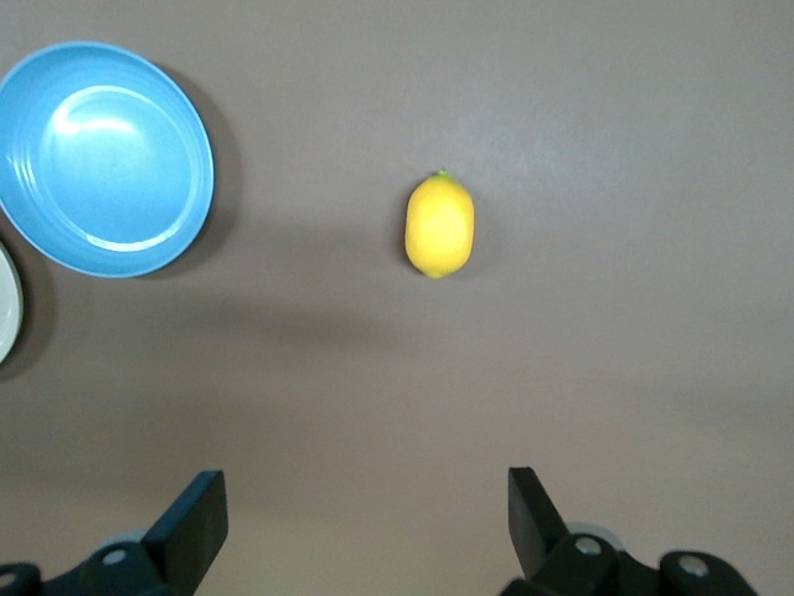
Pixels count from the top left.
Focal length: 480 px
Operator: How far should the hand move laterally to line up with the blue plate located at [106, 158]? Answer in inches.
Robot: left by 10.0 in
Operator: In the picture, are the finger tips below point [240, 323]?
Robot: yes
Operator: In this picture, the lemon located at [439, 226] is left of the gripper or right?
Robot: right
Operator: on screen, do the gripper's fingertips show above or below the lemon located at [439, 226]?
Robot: below
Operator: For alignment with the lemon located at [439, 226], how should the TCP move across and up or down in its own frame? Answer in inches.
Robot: right by 1.8 in and up by 3.6 in
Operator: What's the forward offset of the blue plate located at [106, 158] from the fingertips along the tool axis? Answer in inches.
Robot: 11.5 in
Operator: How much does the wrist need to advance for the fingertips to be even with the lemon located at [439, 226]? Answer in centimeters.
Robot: 23.9 cm
